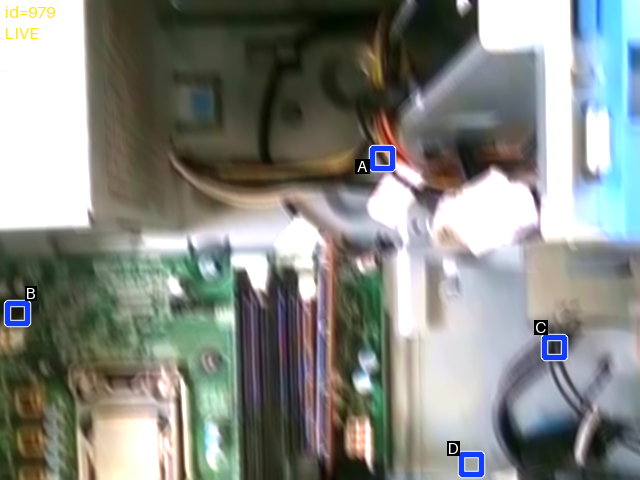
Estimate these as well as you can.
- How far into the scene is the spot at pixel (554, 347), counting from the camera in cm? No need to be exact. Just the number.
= 30
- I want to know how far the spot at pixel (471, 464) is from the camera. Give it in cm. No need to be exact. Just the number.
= 32
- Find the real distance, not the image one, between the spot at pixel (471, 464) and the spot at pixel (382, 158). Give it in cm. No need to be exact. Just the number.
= 16
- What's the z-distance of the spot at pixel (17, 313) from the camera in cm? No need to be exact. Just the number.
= 28
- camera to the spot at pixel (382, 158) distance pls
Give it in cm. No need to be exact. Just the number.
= 27
